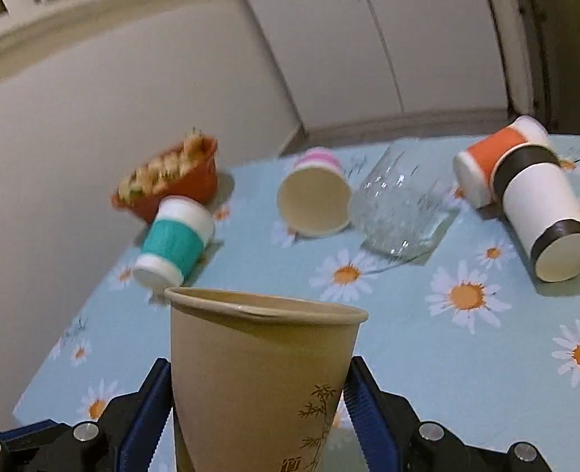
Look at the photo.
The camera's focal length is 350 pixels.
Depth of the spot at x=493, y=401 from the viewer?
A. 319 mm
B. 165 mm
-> B
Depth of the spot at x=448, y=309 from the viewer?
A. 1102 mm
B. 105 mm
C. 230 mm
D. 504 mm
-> C
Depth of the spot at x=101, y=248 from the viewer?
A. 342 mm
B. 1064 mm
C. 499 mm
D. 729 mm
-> D
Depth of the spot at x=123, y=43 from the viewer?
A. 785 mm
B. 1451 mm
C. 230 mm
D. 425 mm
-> A
